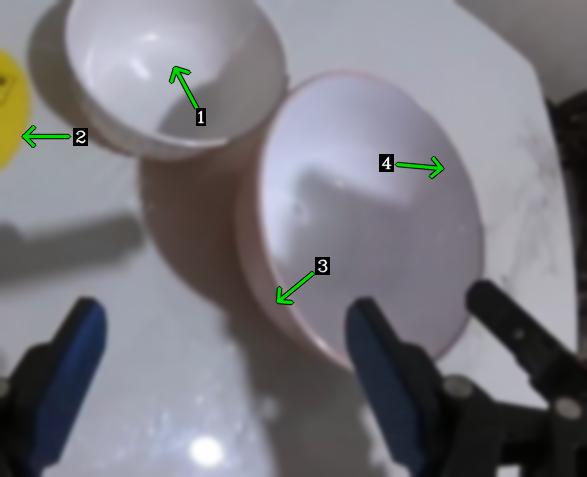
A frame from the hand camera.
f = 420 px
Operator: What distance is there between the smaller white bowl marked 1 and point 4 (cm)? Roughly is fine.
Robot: 18 centimeters
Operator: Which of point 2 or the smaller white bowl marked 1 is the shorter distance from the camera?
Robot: Point 2
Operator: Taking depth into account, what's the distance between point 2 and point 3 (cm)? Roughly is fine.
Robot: 16 centimeters
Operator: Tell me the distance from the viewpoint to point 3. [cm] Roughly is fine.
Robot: 16 centimeters
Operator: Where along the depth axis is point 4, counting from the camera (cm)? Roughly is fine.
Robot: 24 centimeters
